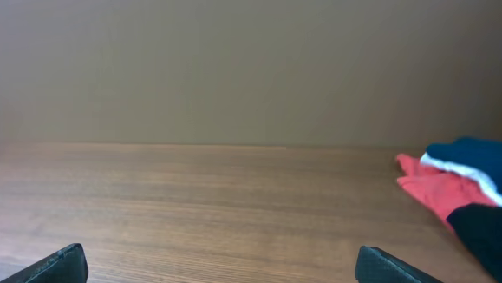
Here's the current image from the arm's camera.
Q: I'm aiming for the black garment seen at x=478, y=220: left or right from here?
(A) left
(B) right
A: B
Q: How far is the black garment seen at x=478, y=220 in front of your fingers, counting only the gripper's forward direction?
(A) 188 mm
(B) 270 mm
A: A
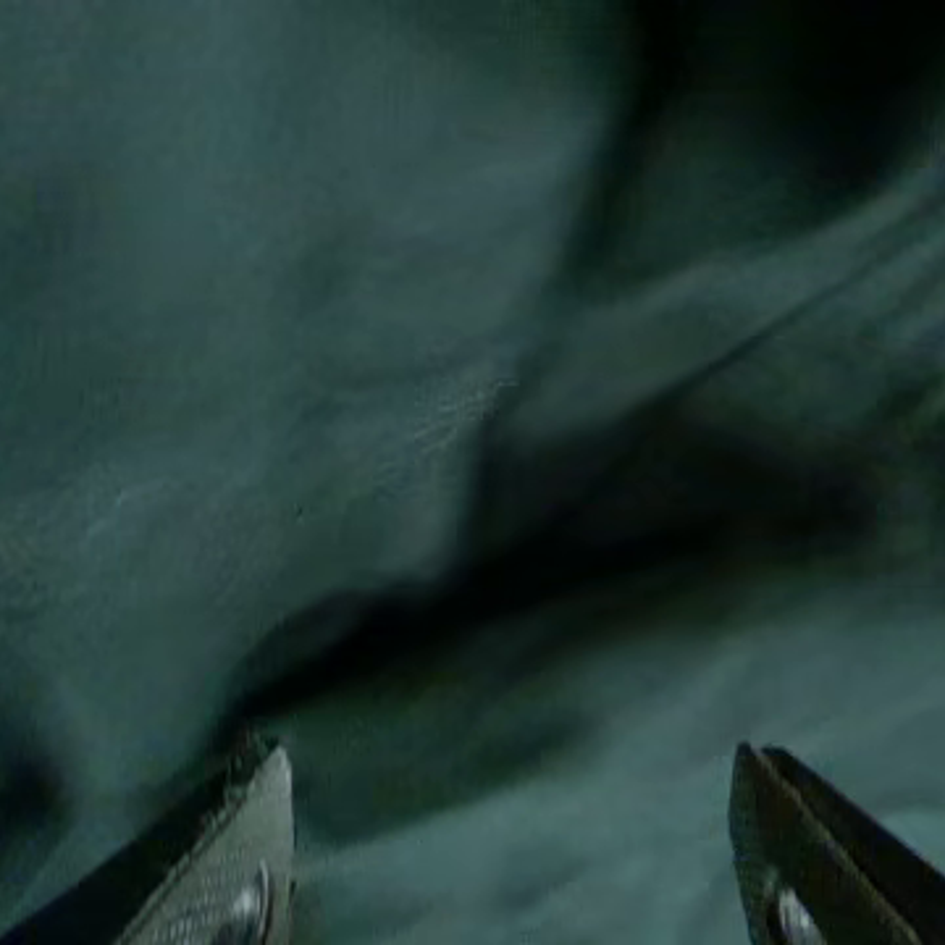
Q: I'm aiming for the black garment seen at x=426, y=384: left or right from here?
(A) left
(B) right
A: A
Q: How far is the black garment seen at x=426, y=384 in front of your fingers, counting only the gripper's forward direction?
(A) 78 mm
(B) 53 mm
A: A
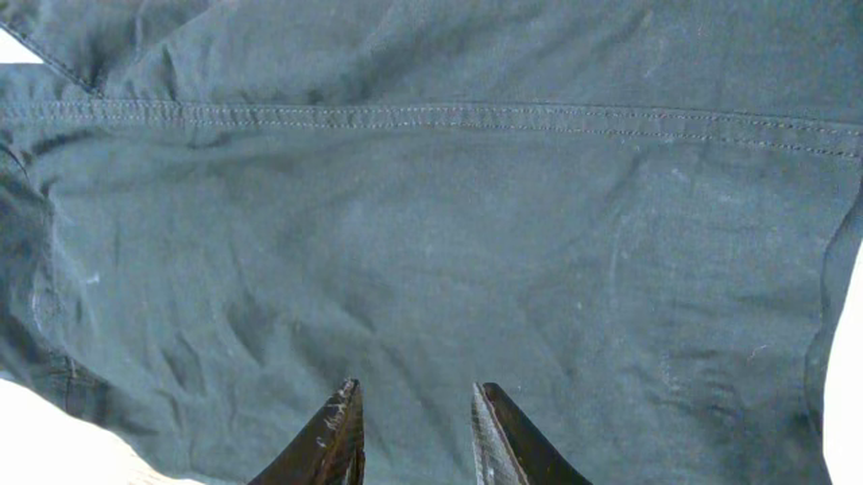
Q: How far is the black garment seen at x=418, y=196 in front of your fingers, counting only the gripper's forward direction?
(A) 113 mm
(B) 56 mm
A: A
